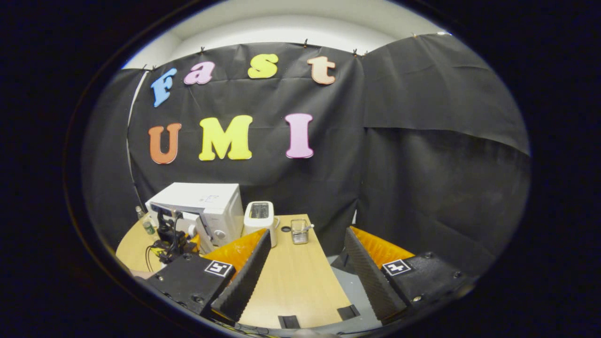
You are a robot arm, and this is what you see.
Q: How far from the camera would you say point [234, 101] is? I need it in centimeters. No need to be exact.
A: about 78 cm
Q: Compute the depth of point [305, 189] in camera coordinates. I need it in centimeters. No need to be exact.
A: about 99 cm
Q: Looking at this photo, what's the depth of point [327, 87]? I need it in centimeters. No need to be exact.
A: about 84 cm
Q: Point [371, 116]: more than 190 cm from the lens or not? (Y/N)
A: N
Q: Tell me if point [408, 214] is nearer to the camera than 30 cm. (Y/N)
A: N
